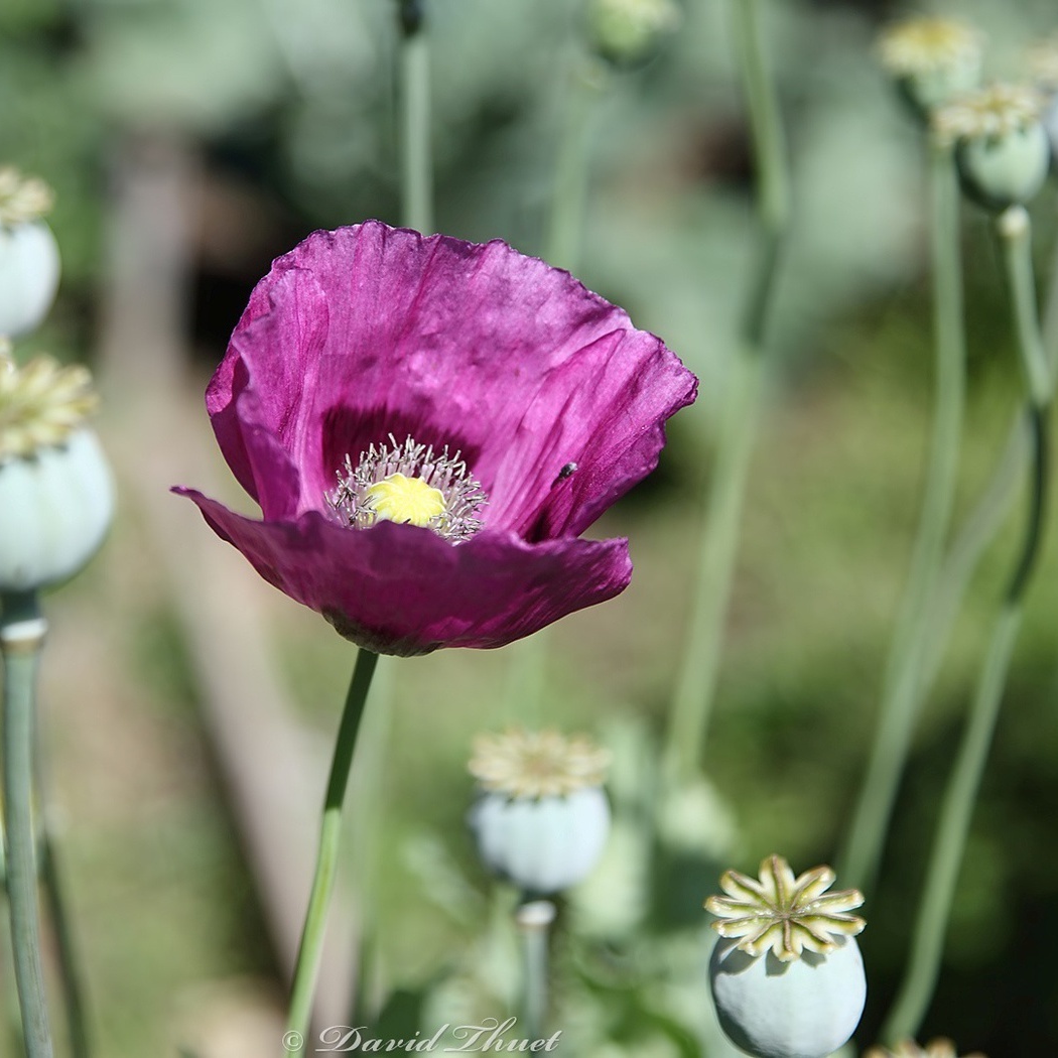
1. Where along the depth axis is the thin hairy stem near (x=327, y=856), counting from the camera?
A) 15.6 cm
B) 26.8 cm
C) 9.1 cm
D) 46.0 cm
D
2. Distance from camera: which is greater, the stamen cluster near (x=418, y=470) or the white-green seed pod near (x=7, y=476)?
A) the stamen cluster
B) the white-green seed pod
A
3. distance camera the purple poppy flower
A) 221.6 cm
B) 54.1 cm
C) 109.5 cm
B
